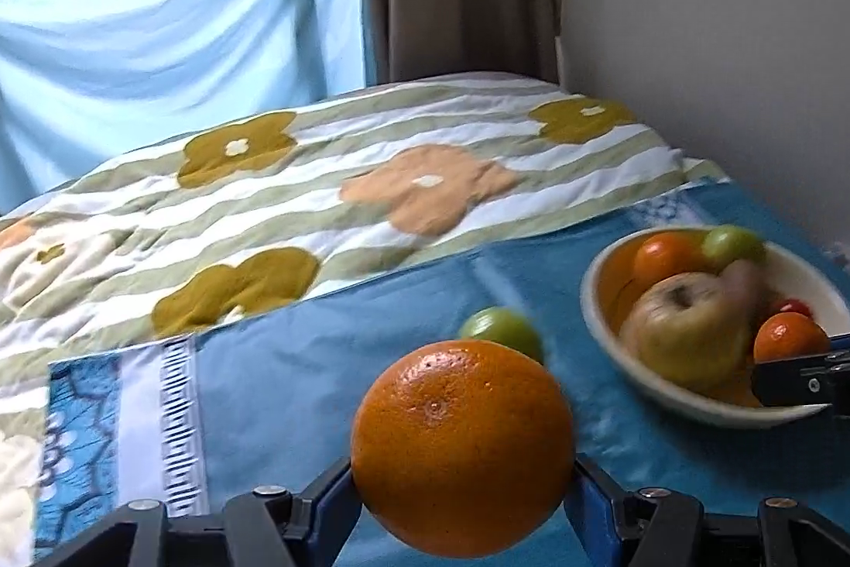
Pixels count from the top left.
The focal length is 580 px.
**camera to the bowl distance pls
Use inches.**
about 16.0 inches

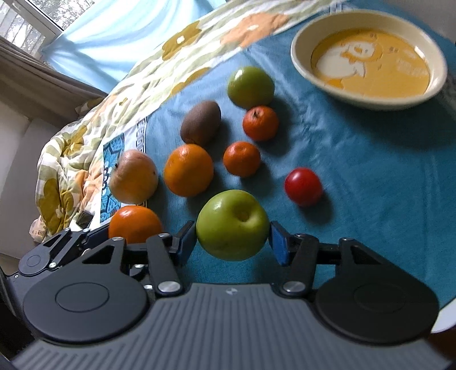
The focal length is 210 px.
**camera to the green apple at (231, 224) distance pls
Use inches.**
about 4.8 inches

